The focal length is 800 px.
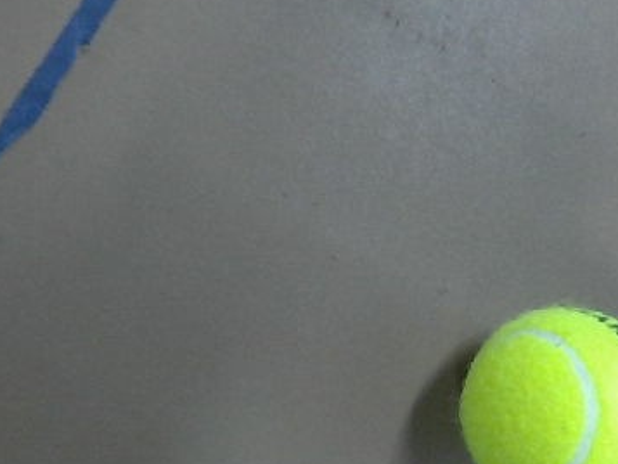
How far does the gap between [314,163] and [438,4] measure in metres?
0.077

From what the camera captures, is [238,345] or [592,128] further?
[592,128]

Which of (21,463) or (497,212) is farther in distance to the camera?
(497,212)

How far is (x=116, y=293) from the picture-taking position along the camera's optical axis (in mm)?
275

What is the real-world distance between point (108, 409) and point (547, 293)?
16.2 cm

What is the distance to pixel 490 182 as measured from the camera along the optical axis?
294mm

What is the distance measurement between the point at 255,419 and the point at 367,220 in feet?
0.263

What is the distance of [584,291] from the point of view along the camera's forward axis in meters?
0.295

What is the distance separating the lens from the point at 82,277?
10.78 inches

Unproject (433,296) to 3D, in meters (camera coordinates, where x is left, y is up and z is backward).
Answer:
(-0.045, -0.023, -0.288)

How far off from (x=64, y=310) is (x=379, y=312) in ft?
0.356

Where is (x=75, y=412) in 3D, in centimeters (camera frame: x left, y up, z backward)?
(7.8, -6.1, -27.0)

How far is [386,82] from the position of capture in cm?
29.2

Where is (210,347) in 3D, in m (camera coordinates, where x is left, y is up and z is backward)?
(0.034, -0.040, -0.277)

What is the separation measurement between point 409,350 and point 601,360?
72mm

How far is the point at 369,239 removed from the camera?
0.287 m

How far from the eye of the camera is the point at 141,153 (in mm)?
279

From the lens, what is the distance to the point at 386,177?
28.9 centimetres

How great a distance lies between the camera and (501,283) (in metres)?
0.291

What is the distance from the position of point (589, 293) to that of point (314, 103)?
0.406ft
